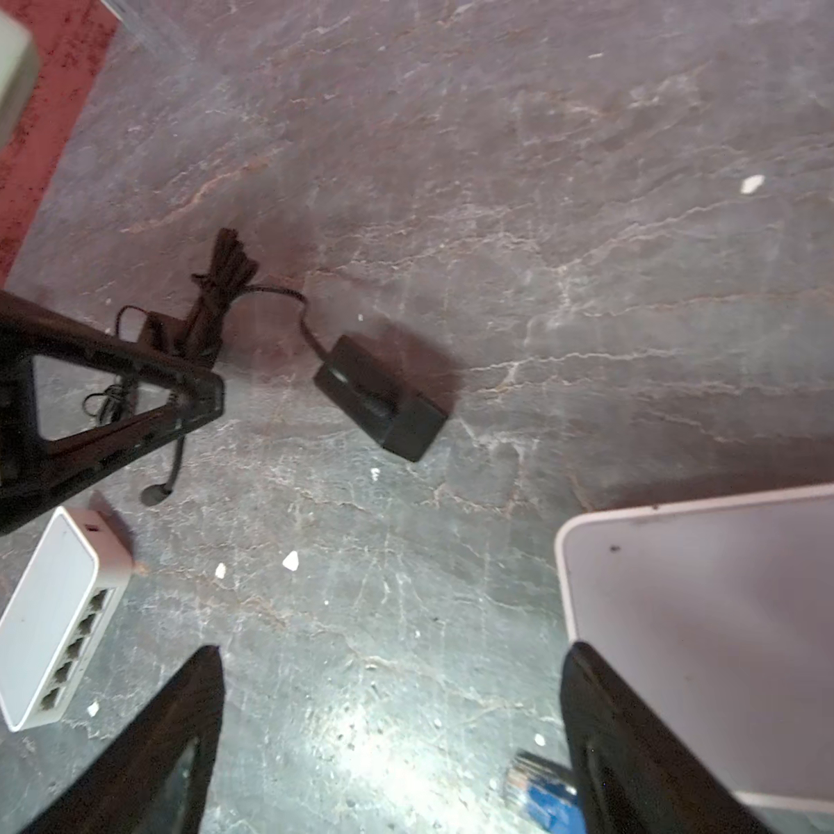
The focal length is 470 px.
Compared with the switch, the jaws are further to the right in the image.
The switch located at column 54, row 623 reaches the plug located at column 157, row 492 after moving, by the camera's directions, 6.0 cm right, 7.2 cm up and 0.0 cm forward.
